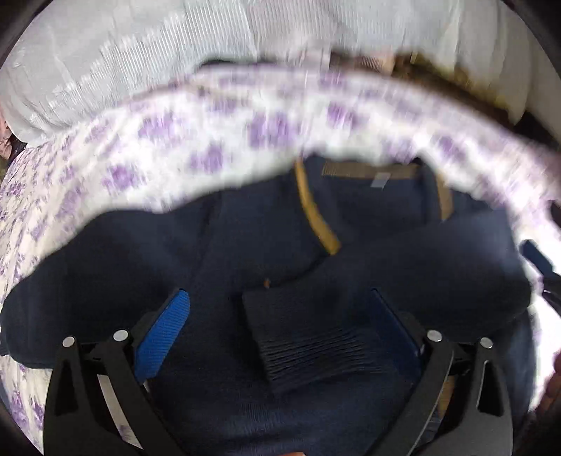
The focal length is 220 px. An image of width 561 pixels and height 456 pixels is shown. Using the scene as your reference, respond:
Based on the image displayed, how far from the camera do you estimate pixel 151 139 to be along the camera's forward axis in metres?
0.234

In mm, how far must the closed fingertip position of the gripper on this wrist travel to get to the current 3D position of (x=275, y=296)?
7

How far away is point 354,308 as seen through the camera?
12.5cm

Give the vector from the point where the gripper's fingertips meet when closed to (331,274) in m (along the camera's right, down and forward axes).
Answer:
(0.036, -0.005, 0.009)

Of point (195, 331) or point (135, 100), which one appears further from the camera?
point (135, 100)

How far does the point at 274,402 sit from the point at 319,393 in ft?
0.088

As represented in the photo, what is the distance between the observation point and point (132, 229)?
0.467 ft

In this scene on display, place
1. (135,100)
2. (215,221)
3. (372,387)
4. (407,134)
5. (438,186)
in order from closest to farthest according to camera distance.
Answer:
(372,387)
(215,221)
(438,186)
(407,134)
(135,100)

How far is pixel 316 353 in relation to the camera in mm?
107

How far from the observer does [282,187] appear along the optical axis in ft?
0.618

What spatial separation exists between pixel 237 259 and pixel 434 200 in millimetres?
199

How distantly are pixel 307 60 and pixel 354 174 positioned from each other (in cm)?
34.7

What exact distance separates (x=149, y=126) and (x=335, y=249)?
0.296 metres

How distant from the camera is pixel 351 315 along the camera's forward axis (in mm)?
122

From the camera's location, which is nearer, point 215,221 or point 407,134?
point 215,221

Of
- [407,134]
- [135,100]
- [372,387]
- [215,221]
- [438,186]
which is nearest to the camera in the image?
[372,387]

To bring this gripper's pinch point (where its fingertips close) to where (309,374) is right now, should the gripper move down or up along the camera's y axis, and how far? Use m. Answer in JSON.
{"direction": "down", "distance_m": 0.045}

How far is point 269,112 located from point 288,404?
299 millimetres

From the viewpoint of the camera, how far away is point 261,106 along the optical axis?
257 millimetres

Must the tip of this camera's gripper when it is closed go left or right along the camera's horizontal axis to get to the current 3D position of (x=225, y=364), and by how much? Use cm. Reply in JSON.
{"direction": "left", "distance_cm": 3.0}

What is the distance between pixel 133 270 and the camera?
0.128m

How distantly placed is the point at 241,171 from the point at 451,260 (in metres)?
0.216

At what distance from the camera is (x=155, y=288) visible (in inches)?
5.01

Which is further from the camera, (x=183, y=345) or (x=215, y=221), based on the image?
(x=215, y=221)

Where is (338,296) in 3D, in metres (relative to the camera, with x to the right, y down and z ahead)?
(0.039, 0.042, 0.130)

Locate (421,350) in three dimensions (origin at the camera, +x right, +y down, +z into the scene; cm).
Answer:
(5.2, 4.4, 5.6)

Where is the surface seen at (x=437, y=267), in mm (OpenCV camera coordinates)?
(126, 29, 134)
